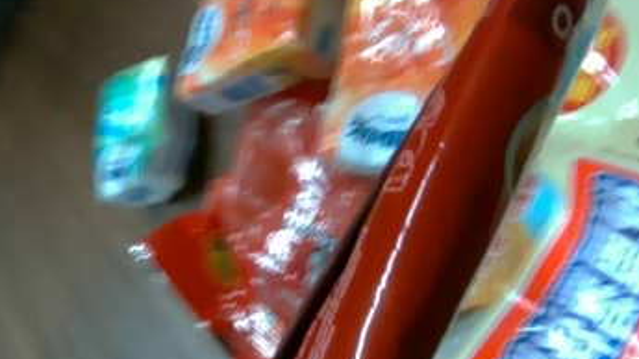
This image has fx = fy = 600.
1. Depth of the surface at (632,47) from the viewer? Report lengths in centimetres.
17.4 cm from the camera.
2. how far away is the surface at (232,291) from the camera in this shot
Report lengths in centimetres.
Somewhere near 25.5 cm.
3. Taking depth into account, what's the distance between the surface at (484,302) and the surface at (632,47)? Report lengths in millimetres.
The distance is about 86 mm.
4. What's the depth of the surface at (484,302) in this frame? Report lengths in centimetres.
That's 19.9 cm.
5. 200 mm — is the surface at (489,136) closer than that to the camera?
Yes
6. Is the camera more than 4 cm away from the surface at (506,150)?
Yes
